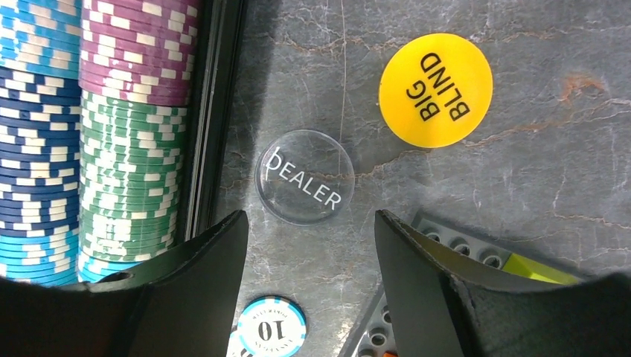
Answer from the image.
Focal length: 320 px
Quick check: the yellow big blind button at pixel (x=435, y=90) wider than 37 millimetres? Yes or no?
yes
